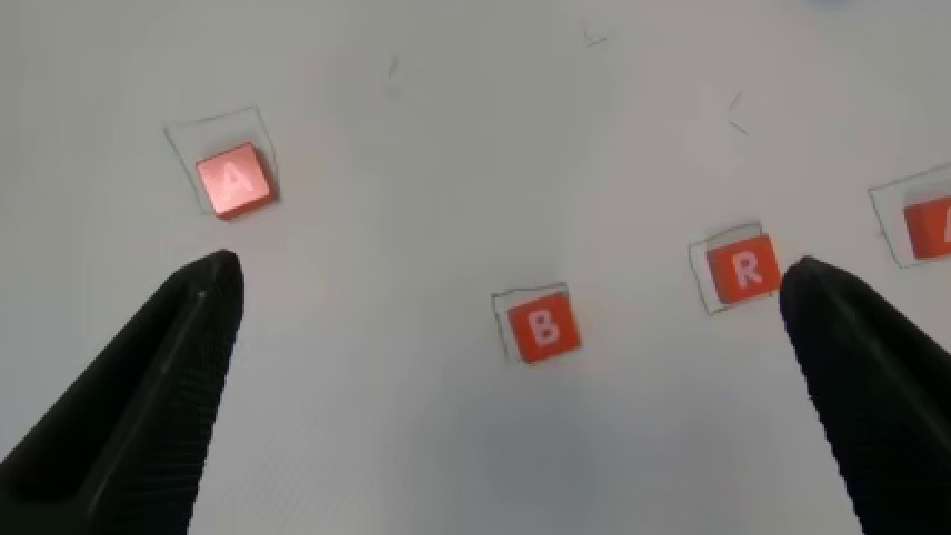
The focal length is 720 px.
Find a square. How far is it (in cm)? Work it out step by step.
Position in the image: (229, 172)
Opposite edges: (205, 192), (263, 170)
Apparent size = sqrt((263 - 205)**2 + (192 - 170)**2) = 62 px
Actual size ~ 3.1 cm
Depth = focal length * actual size / apparent size = 720 * 3.1 / 62 = 36.0 cm
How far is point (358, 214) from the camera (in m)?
0.375
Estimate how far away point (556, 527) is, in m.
0.379
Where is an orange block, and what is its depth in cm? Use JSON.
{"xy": [945, 227], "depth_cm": 38.0}
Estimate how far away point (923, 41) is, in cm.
39.4
